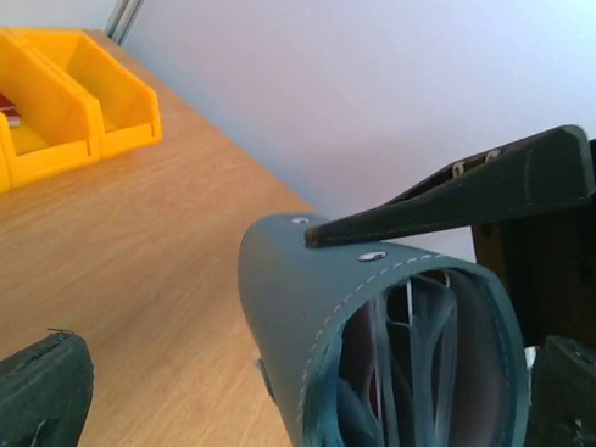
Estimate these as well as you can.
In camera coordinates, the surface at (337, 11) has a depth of 75.6 centimeters.
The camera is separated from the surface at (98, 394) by 39.2 centimeters.
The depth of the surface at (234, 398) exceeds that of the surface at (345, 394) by 35.5 centimeters.
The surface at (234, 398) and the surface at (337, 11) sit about 60.3 centimeters from each other.
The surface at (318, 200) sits 87.7 centimeters from the camera.
